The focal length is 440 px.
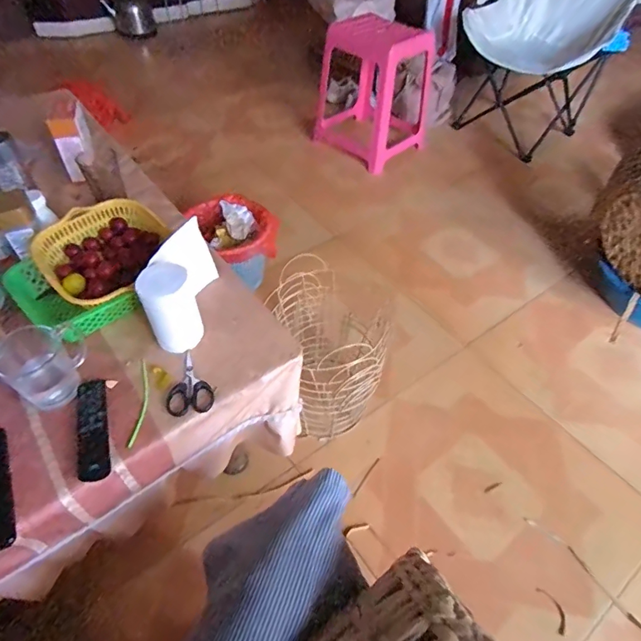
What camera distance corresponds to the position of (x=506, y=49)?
6.204ft

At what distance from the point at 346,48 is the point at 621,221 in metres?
1.202

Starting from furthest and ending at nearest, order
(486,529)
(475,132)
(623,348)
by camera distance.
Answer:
(475,132), (623,348), (486,529)

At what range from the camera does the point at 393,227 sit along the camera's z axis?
1595 mm

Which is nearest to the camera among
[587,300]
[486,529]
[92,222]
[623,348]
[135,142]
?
[92,222]

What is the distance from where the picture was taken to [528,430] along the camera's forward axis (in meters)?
1.093

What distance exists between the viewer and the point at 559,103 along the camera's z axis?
5.985 ft

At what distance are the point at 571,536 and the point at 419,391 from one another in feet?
1.447

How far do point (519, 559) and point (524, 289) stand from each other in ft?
2.667

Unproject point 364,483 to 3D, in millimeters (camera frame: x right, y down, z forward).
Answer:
(100, 374, 1015)

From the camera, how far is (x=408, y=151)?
6.073 feet

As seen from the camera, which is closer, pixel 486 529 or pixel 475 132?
pixel 486 529

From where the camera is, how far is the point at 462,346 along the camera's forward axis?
1228mm

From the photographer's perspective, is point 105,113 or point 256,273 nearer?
point 256,273

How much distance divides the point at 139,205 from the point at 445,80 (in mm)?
1693

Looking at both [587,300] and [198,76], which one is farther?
[198,76]

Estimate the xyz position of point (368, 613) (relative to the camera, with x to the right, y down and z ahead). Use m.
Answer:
(0.046, 0.284, 0.428)

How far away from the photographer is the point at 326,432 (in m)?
1.045

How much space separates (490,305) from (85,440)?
1.162 m

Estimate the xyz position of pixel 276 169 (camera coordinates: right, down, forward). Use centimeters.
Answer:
(-17.8, -60.9, 178.1)

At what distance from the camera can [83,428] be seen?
1.902ft

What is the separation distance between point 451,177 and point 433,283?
1.935 feet

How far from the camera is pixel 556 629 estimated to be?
81.8cm
